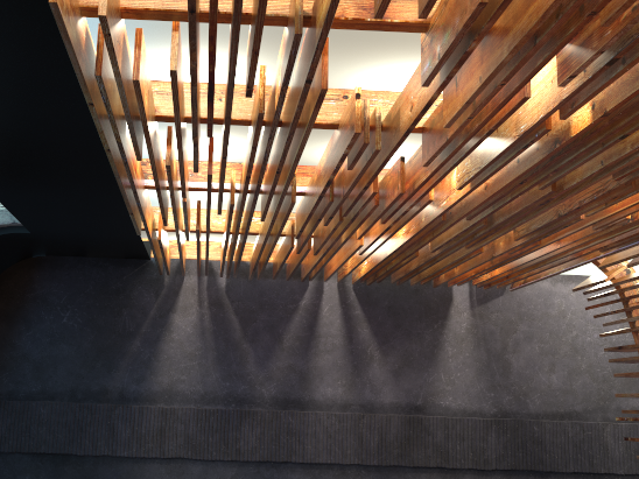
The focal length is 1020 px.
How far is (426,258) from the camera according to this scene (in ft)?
26.8

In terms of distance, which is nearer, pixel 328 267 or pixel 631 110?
pixel 631 110

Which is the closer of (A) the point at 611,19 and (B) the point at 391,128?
(A) the point at 611,19

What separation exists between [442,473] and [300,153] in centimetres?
563

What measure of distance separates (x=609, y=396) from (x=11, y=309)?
221 inches

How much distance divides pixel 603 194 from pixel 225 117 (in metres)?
2.32

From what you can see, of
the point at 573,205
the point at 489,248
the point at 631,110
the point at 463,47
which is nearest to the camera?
the point at 463,47

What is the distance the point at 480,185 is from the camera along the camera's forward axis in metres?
5.77

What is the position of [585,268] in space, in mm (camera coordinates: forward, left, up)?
(12308, -3095, -317)

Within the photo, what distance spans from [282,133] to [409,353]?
5.30 m

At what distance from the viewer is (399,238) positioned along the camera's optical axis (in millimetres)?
7412

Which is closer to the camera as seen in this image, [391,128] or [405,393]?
[391,128]

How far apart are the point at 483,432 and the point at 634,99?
20.5 feet

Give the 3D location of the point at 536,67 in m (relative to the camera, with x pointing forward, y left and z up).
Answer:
(3.49, -0.74, 0.59)

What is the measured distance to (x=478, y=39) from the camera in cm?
322

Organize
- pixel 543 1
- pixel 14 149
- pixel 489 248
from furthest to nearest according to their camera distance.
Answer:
pixel 489 248 > pixel 14 149 > pixel 543 1

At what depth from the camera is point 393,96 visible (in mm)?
4943

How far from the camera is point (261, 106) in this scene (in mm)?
4080

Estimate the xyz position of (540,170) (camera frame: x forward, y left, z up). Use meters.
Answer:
(5.02, -1.06, 0.34)

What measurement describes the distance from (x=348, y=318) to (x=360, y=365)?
17.3 inches

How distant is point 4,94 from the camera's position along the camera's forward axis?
14.1 ft

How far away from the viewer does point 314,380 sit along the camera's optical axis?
9.63 m

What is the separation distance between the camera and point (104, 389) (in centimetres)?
940
